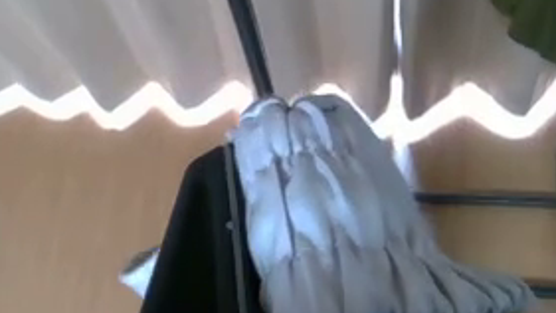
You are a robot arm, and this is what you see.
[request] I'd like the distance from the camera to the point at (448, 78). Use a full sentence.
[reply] The camera is separated from the point at (448, 78) by 116.1 cm.
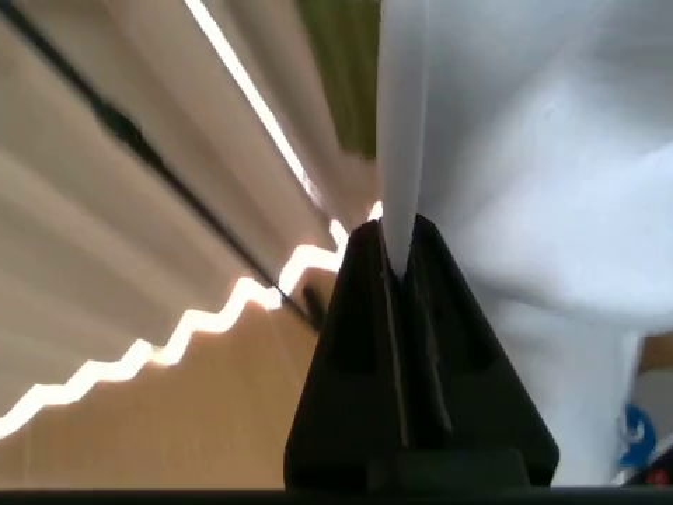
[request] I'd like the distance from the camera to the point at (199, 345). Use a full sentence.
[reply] The camera is separated from the point at (199, 345) by 130.9 cm.
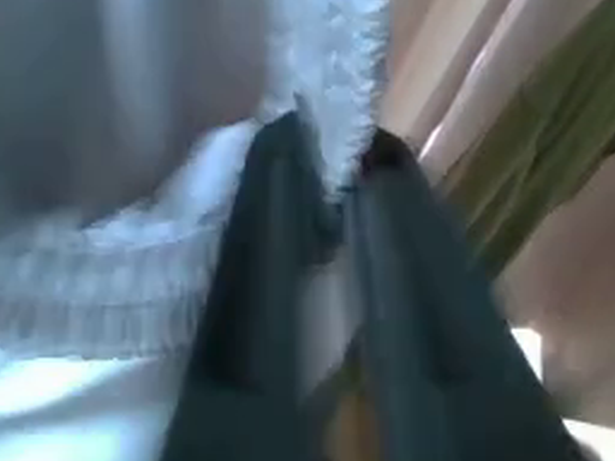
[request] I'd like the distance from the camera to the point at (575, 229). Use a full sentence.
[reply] The camera is separated from the point at (575, 229) by 99.2 cm.
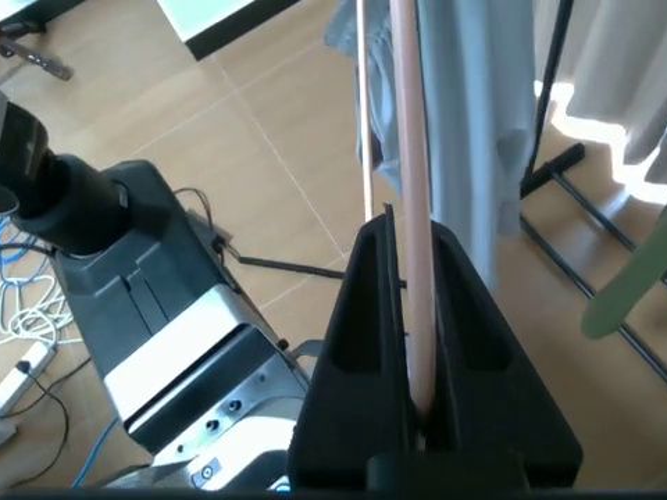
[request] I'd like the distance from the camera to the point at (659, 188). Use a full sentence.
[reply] The camera is separated from the point at (659, 188) by 102.3 cm.
